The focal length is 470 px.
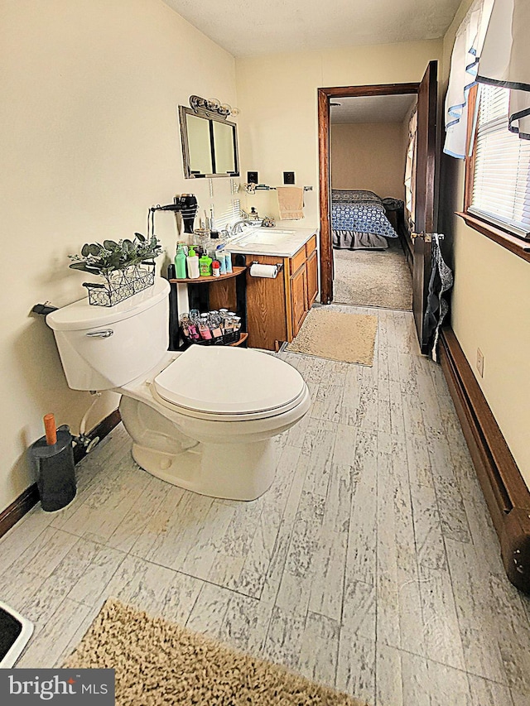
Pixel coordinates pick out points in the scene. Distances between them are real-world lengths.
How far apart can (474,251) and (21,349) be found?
2249 millimetres

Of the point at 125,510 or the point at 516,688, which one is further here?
the point at 125,510

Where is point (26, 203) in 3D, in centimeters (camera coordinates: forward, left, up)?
(175, 90, 56)

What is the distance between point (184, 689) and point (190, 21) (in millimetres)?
3410

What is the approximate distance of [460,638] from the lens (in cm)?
132

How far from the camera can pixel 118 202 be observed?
7.60 ft

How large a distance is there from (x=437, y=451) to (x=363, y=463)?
1.20 feet

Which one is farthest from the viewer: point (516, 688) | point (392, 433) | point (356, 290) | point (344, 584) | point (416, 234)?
point (356, 290)

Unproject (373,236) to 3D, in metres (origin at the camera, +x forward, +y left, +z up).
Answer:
(6.90, -1.60, 1.73)

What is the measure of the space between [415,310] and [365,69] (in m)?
1.93

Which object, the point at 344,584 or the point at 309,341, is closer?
the point at 344,584

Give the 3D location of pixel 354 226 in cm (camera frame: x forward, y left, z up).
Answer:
(693, -132, 188)

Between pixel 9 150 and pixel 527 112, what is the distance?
5.45 feet

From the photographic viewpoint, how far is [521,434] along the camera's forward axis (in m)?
1.66

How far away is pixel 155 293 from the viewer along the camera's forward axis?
2.07m

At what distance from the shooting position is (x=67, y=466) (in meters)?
1.87

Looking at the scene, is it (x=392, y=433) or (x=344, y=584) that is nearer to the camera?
(x=344, y=584)

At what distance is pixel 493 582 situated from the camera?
149 centimetres

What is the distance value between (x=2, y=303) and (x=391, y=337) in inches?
109

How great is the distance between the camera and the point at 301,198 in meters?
3.99

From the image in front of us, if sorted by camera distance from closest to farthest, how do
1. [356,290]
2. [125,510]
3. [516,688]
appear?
1. [516,688]
2. [125,510]
3. [356,290]

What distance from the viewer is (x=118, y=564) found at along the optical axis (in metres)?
1.62

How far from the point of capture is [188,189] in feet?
9.98
